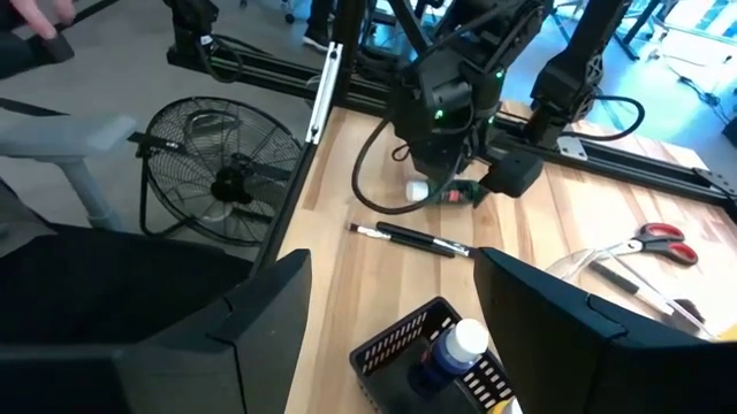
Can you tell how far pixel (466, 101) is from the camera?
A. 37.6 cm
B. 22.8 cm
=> A.
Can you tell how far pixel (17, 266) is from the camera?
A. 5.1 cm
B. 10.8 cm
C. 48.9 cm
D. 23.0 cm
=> C.
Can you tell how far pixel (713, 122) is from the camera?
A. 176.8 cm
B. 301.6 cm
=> B.
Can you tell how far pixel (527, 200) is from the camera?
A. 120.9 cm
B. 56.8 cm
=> B.
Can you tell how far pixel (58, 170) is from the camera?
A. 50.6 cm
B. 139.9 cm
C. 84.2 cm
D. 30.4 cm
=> B.
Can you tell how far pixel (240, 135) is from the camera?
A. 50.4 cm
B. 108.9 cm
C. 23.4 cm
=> B.
